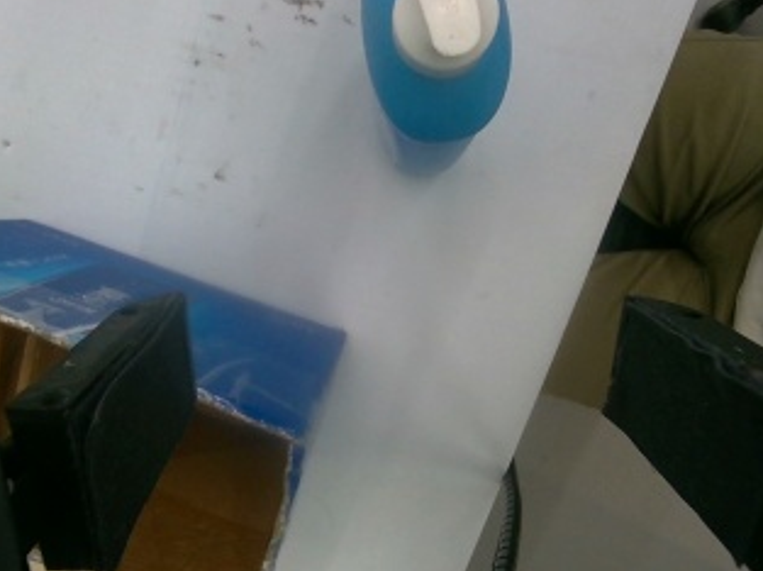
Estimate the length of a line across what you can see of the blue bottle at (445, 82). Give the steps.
True size ≈ 4.6 cm
Opposite edges: (374, 82), (505, 82)
Size in the image = 505 − 374 = 131 px
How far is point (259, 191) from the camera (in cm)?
36.3
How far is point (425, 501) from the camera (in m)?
0.383
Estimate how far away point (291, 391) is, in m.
0.245
